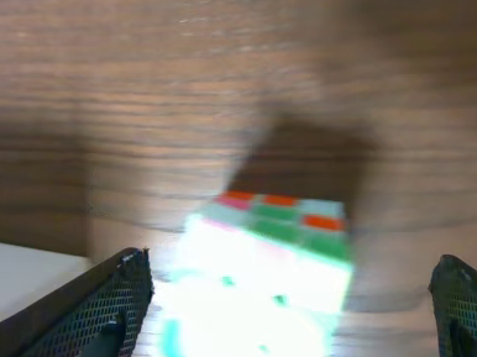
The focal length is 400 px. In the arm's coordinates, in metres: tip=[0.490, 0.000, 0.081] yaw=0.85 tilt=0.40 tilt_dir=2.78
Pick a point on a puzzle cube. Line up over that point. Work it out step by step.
Puzzle cube: at (262, 268)
Spot straight below the gripper: (306, 232)
Offset right in the picture ≈ -0.013 m
Offset up in the picture ≈ -0.010 m
Picture right, in the arm's axes = (cos(yaw), sin(yaw)) = (cos(0.85), sin(0.85)) = (0.660, 0.751)
Picture up, in the arm's axes = (-sin(yaw), cos(yaw)) = (-0.751, 0.660)
Move = offset right × picture right + offset up × picture up = -0.013 × (0.660, 0.751) + (-0.010) × (-0.751, 0.660) = (-0.001, -0.016) m
Target = tip + move = (0.490, 0.000) + (-0.001, -0.016) = (0.489, -0.016) m
Distance to move = √((-0.001)² + (-0.016)²) = 0.016 m
Lined up before moving (within 0.02 m)? 0.016 < 0.02, so yes
